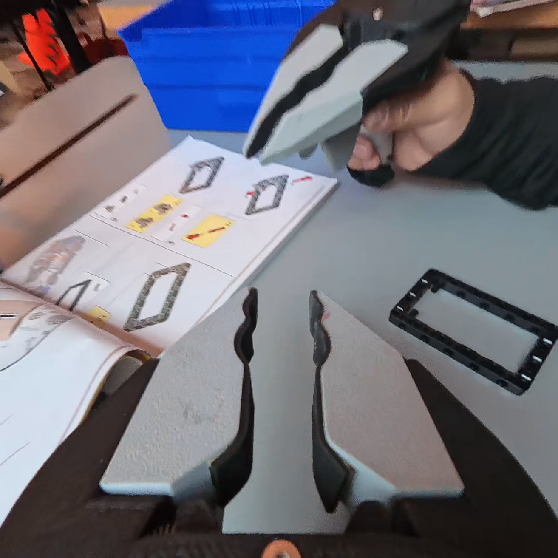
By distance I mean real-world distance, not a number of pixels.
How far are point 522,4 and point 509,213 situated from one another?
0.315 meters

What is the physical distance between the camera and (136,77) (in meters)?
0.628

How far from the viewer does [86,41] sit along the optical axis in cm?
233.1

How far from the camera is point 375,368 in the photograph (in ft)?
0.289

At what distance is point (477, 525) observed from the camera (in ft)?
0.171

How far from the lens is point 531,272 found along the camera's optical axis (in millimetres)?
247

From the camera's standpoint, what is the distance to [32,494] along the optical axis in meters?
0.058

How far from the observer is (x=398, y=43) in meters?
0.214

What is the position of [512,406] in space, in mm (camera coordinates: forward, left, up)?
(181, -132, -73)

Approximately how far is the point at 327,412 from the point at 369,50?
217 millimetres

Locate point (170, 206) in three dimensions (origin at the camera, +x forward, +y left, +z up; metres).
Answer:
(0.346, 0.105, 0.065)

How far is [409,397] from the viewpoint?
0.079 meters

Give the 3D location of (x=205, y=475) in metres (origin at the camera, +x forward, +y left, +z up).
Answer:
(0.062, 0.014, -0.039)

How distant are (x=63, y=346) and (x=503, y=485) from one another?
0.683 ft

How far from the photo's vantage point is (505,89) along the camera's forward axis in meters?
0.272
